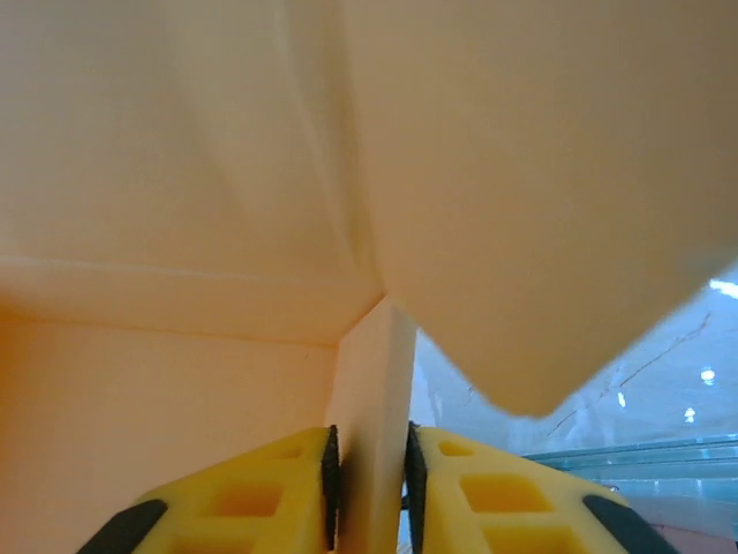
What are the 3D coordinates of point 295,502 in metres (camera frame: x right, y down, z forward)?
(-0.009, 0.031, 0.062)

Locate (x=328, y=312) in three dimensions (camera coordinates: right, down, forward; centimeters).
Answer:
(-1.1, 1.0, 14.1)

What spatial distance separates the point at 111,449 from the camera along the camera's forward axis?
16.5 cm

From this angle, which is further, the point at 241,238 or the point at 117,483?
the point at 117,483

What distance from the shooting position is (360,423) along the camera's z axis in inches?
3.99

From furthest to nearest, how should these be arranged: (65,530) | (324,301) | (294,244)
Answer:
(65,530) > (324,301) > (294,244)

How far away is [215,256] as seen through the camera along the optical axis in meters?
0.118

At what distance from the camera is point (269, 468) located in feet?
0.234

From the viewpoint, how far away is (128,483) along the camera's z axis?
0.529 ft

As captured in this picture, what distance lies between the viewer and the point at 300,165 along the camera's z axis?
8.5 cm

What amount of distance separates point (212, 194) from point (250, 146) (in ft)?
0.061

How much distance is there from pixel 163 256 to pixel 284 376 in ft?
0.228

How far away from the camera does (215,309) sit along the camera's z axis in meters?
0.151

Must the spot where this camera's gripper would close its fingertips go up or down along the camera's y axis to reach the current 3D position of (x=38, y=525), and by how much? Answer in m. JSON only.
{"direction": "down", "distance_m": 0.051}

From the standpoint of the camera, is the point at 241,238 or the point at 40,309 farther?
the point at 40,309

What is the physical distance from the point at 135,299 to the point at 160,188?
0.068 metres

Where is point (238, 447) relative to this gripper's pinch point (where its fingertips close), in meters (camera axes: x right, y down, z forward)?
(-0.047, 0.027, 0.072)

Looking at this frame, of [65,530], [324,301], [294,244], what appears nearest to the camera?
[294,244]

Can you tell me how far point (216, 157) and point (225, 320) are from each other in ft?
0.274

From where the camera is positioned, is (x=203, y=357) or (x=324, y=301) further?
(x=203, y=357)

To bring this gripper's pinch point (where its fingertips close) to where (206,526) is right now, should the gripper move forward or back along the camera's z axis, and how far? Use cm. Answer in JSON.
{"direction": "back", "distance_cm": 3.6}

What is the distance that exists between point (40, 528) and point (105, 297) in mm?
84

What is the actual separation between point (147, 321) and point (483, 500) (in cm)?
13.9

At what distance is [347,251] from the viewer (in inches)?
4.31

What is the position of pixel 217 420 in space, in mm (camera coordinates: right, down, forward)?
(-54, 53, 167)

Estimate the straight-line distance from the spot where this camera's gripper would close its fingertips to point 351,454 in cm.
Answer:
0.9

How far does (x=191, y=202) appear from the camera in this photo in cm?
9.8
